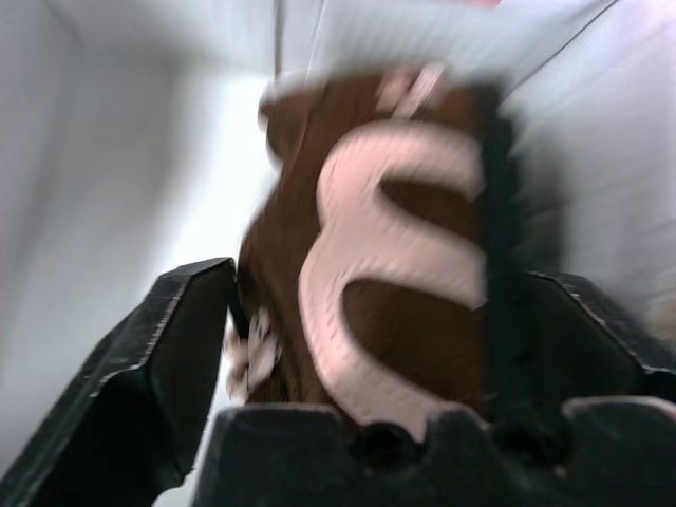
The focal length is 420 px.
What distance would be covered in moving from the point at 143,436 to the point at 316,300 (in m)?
0.039

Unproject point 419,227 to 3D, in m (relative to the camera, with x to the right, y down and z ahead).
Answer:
(0.020, -0.006, 0.097)

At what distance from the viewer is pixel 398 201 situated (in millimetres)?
93

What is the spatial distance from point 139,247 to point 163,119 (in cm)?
4.9

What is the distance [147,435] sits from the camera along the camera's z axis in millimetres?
62

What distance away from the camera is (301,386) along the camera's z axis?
85 millimetres

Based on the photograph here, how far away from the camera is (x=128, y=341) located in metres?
0.063

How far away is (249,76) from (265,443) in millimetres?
140

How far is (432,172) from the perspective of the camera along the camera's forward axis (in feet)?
0.320

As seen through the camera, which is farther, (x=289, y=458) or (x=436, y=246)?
(x=436, y=246)

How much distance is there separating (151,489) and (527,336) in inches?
3.09

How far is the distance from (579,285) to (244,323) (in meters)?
0.073

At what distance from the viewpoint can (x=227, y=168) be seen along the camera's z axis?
0.151m

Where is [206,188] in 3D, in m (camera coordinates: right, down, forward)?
(-0.045, -0.023, 0.150)

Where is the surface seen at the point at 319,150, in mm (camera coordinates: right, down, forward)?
(-3, -24, 98)

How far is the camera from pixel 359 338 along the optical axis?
0.083 metres

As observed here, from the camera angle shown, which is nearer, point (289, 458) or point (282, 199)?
point (289, 458)

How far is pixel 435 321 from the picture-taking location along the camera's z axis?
8.5 cm

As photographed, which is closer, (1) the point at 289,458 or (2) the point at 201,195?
(1) the point at 289,458

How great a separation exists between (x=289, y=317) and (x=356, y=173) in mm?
35

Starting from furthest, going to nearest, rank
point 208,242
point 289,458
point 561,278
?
point 208,242 → point 561,278 → point 289,458

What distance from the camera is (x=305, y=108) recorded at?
0.108 m

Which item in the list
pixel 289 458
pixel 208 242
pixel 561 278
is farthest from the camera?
pixel 208 242
